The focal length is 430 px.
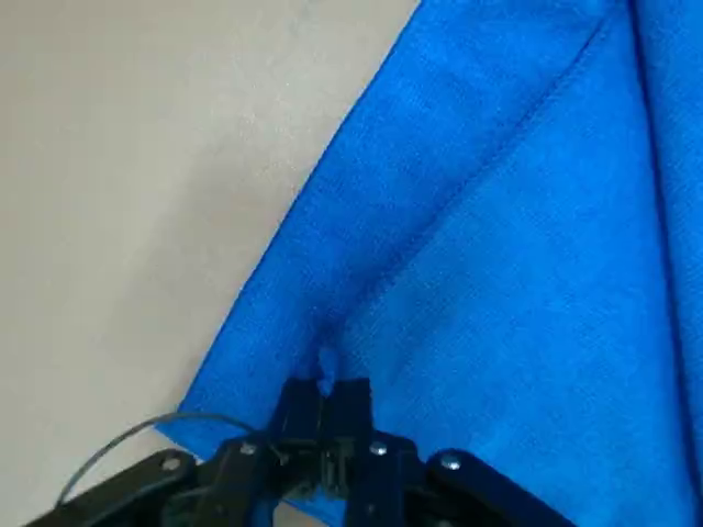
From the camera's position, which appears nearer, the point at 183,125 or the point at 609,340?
the point at 183,125

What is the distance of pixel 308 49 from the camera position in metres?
0.164

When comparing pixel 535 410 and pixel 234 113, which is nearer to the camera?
pixel 234 113

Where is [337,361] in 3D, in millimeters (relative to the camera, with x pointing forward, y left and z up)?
(175, 7, -39)

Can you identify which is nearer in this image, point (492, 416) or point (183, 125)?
point (183, 125)

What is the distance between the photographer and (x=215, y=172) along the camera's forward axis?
166 mm

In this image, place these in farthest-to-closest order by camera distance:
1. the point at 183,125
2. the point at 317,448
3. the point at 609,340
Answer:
the point at 609,340
the point at 183,125
the point at 317,448

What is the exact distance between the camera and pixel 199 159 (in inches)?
6.48

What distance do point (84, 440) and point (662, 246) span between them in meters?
0.256

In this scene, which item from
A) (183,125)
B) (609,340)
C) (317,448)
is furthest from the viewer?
(609,340)

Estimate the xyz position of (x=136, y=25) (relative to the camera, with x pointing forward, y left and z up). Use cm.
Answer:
(15.6, 8.1, 9.0)

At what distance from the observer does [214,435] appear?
0.177 metres

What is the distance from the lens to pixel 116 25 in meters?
0.156

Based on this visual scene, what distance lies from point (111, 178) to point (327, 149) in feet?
0.275

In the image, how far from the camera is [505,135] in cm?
17.2

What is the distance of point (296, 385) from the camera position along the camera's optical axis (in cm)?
13.9

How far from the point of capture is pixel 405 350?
18.0 centimetres

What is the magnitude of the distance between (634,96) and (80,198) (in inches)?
8.74

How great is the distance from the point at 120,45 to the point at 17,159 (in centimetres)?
5.8

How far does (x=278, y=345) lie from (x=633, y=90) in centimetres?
17.7

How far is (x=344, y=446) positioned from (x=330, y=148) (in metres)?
0.110

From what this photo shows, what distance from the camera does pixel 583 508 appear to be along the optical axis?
19.6cm

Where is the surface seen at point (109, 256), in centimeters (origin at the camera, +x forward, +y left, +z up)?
(16.6, 9.6, 0.5)
